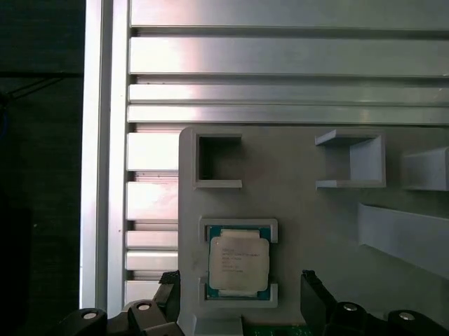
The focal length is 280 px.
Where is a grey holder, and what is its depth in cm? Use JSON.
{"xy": [354, 150], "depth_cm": 21.1}
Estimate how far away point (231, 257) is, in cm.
20.1
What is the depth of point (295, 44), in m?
0.23
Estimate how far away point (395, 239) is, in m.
0.17
